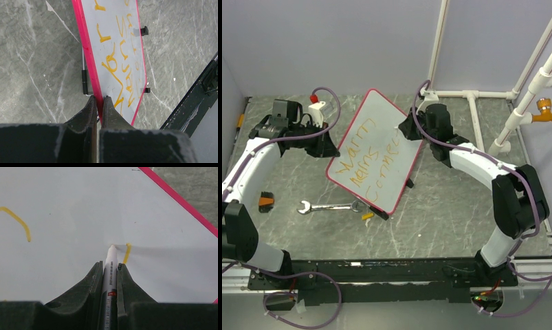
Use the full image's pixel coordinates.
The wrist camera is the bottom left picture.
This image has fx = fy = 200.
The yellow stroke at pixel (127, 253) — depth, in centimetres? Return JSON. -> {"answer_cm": 19.5}
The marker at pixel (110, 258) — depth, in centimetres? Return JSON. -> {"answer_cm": 15.0}
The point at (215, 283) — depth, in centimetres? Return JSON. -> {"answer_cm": 21.1}
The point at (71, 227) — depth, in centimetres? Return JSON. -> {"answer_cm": 18.6}
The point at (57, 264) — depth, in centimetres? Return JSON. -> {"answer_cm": 19.7}
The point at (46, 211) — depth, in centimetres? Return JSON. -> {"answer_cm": 18.1}
